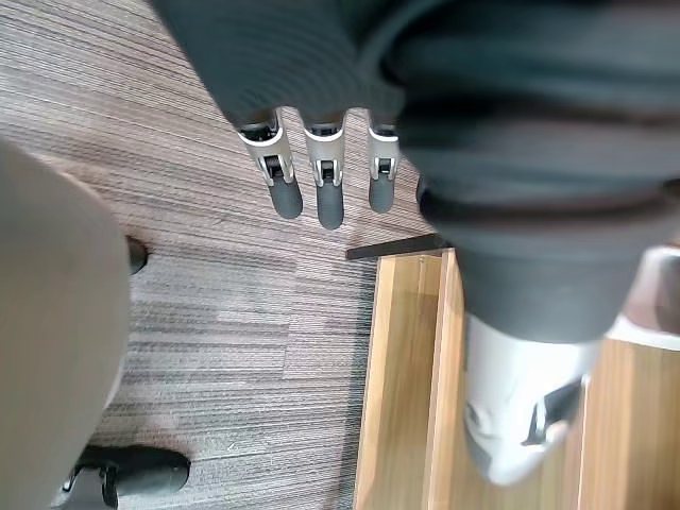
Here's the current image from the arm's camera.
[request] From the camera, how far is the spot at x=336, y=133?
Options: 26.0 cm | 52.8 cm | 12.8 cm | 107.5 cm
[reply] 12.8 cm
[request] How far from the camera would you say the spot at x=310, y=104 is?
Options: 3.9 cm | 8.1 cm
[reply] 8.1 cm
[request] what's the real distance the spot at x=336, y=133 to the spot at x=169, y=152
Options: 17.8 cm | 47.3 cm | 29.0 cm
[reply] 47.3 cm
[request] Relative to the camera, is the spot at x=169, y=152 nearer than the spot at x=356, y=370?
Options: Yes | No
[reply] Yes
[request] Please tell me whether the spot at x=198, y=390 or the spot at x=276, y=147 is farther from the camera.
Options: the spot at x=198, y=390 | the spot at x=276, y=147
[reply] the spot at x=198, y=390
